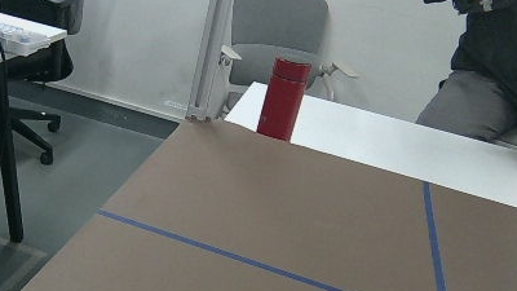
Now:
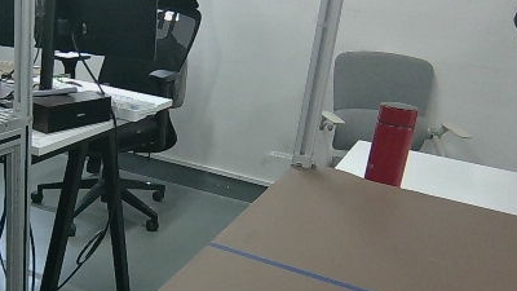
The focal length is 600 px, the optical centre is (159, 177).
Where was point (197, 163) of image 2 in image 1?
[94, 93]
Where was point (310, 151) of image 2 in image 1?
[205, 103]
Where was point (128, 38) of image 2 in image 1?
out of view
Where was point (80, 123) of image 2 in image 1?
out of view
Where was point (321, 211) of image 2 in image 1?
[213, 171]
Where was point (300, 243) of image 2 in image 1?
[191, 209]
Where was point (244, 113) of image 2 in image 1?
[143, 42]
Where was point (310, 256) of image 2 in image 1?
[201, 224]
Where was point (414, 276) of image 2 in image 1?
[300, 243]
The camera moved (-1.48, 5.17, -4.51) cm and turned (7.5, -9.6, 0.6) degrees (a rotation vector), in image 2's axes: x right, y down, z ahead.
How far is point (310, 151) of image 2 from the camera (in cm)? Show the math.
In image 1: (205, 103)
Lens distortion: small
With the camera's turn undone = (205, 103) rotated by (-7.5, 9.6, -0.6) degrees = (307, 180)
Disparity in y = 180 - 151 = 29 px
Pixels from centre = 180 - 177 = 3 px
Depth = (focal length · move down - pixels from centre · move ahead) / disparity = (600 · 5.17 - 3 · (-4.51)) / 29 = (3102 - (-13.53)) / 29 = 3115.53 / 29 = 107.4 cm
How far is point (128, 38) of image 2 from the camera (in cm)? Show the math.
In image 1: out of view, so can't triangulate
Depth by eye ≈ 169.4 cm
